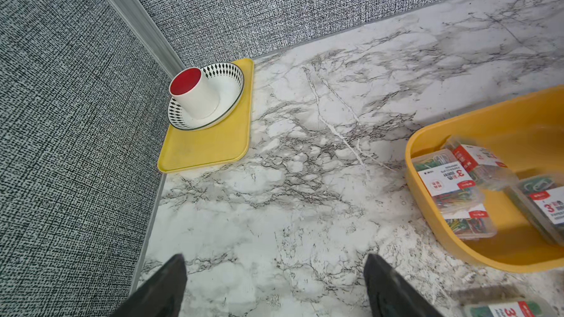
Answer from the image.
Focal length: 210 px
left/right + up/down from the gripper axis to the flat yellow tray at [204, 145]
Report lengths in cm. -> left: 14.6 centimeters, down: 12.1 centimeters
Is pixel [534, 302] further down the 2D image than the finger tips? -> yes
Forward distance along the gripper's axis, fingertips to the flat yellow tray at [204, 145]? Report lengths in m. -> 0.348 meters
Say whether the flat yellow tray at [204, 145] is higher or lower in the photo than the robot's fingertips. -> higher
